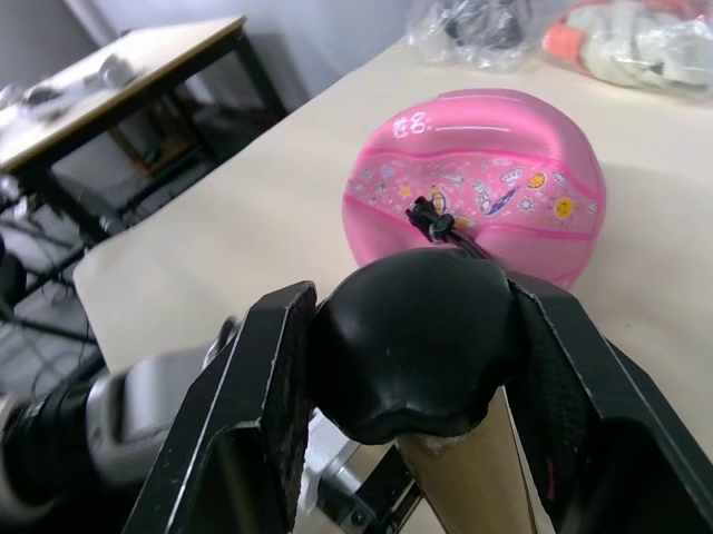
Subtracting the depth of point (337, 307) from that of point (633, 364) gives -2.1 centimetres.
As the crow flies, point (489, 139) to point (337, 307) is 22.4 centimetres.
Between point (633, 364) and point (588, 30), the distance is 55.2 centimetres.
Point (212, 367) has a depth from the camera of 6.6 centimetres.
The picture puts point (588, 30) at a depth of 48.6 centimetres.
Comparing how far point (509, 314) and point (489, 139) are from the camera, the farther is point (489, 139).
